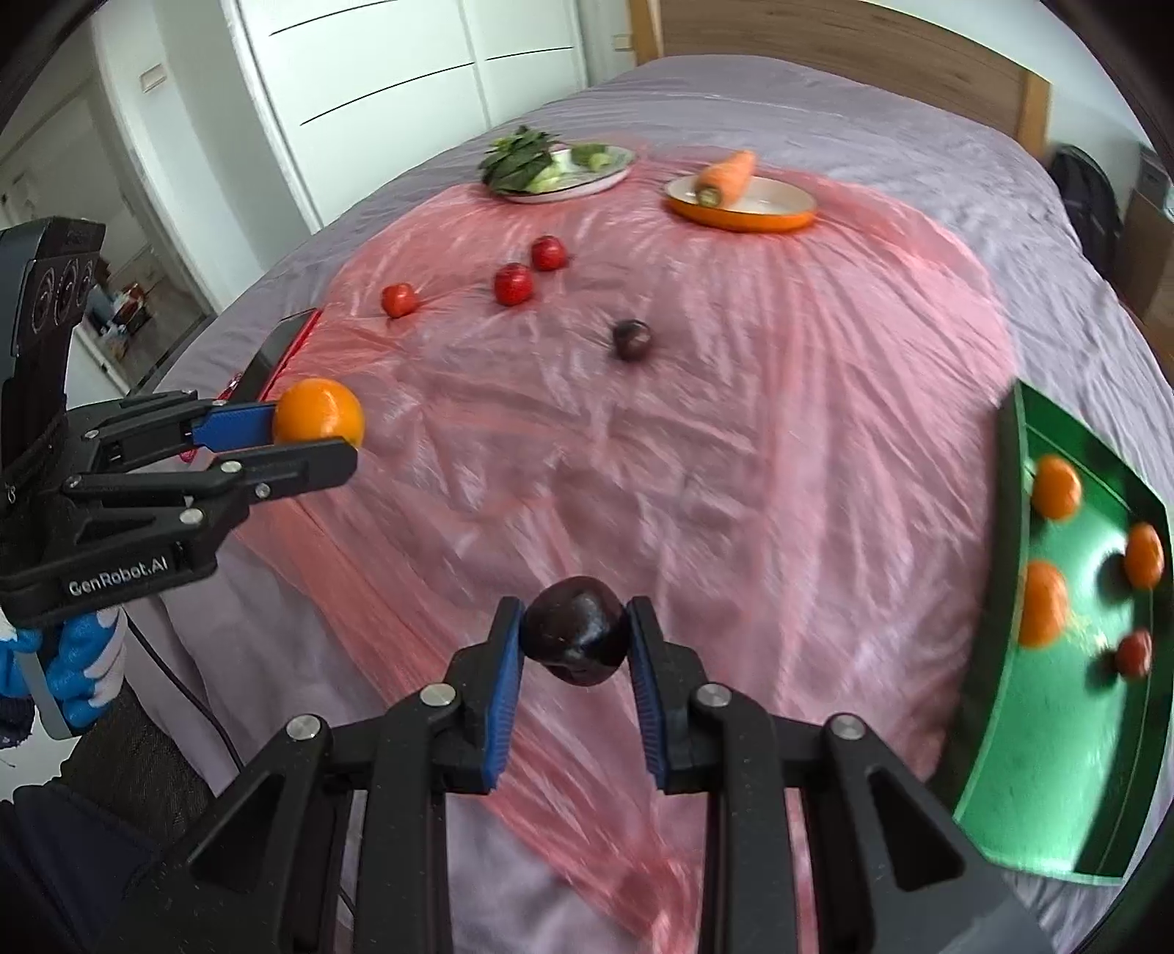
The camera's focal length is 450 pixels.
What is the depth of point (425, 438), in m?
0.268
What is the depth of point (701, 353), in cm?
26.5
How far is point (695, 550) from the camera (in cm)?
19.8
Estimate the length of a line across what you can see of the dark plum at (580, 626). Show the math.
Physical size ≈ 2.6 cm
Edges: (549, 671), (608, 587)
Size in pixels = √((608 - 549)² + (671 - 587)²) = 103 px
